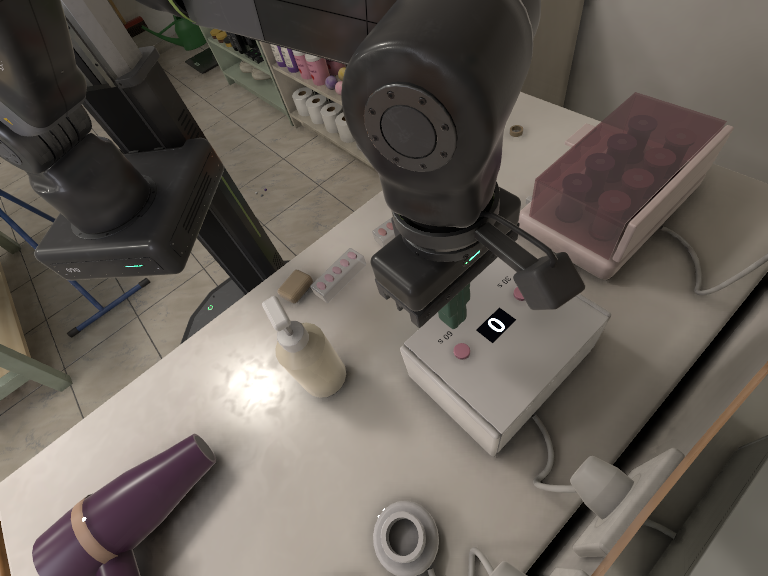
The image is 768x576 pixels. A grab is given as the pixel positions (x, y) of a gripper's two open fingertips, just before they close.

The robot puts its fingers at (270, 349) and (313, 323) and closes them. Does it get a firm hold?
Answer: Yes

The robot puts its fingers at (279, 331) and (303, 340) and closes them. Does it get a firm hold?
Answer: No

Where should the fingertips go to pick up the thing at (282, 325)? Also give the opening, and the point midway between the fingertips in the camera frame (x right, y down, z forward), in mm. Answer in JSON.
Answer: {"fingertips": [[269, 335], [302, 315]], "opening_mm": 40, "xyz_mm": [-107, 41, 445]}

